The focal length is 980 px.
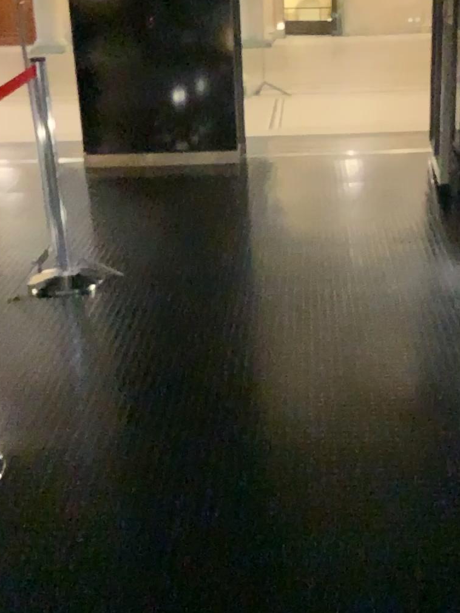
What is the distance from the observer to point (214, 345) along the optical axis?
3.84 meters

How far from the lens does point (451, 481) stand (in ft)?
9.16

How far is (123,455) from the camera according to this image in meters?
3.06

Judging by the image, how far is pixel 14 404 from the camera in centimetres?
342

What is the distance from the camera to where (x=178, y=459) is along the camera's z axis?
3012 millimetres

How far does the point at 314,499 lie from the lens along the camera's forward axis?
2760mm

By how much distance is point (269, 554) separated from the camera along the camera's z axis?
253cm

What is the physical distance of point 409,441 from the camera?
9.96 ft

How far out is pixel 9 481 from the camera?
2974 mm

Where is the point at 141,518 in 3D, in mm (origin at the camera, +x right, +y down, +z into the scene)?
(-244, 586, 2724)

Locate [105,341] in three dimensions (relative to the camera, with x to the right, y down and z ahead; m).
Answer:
(-0.50, 0.14, 3.96)

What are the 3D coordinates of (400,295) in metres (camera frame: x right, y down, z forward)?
(0.75, -0.05, 4.24)
